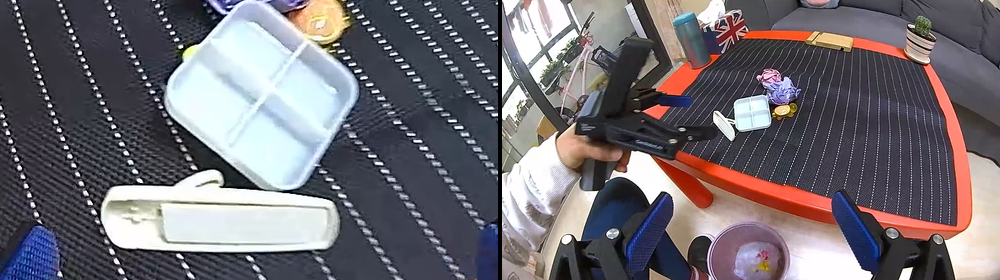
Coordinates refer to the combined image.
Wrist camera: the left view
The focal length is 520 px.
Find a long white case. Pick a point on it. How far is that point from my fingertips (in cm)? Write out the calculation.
Where the fingertips would meet: pixel (265, 221), depth: about 13.1 cm
Long white case: pixel (219, 221), depth: about 15.9 cm
Forward = object depth - fingertip depth = 15.9 - 13.1 = 2.8 cm
Right of the fingertips: about -1.4 cm
Down from the fingertips: about 0.8 cm
Total distance = sqrt(forward^2 + right^2 + down^2) = sqrt(2.8^2 + (-1.4)^2 + 0.8^2) = 3.2 cm
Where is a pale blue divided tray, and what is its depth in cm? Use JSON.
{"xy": [260, 96], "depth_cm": 18.6}
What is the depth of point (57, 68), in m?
0.20
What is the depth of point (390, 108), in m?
0.21
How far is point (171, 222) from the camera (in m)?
0.16
